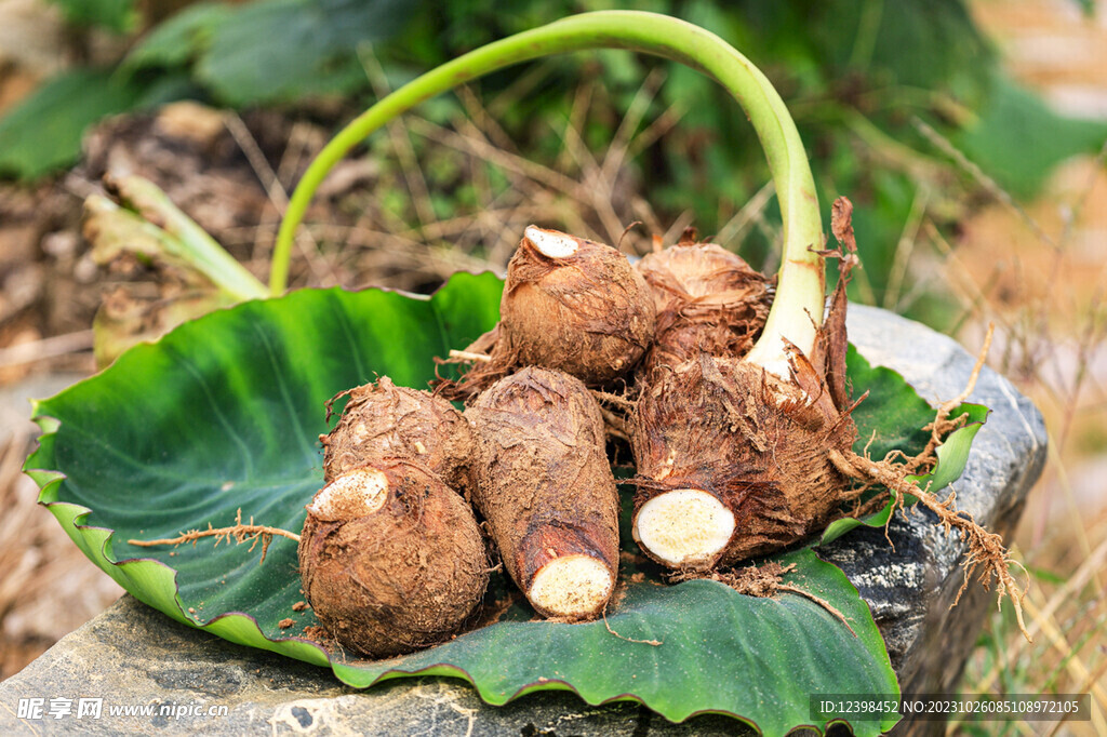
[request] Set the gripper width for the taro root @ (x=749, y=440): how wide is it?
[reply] I'd estimate 8.9 centimetres.
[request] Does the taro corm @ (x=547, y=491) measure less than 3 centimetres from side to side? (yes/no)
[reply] No.
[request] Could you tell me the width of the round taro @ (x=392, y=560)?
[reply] About 6.9 centimetres, judging by the image.
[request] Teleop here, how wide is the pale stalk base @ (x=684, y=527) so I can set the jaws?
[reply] It measures about 3.8 centimetres.
